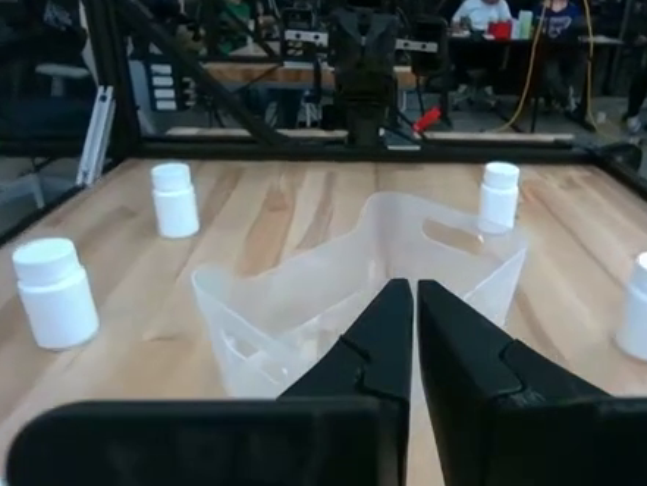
Operator: How far apart, point to point, are the white cap at (47, 256) and the bottle at (53, 289)?
Robot: 2.3 cm
Operator: Depth estimate for the bottle at (53, 289), please.
Robot: 32.3 cm
Operator: Guess how far the white cap at (47, 256) is from the lens.
Robot: 32.0 cm
Operator: What's the physical length of the bottle at (53, 289)?
Robot: 7.9 cm
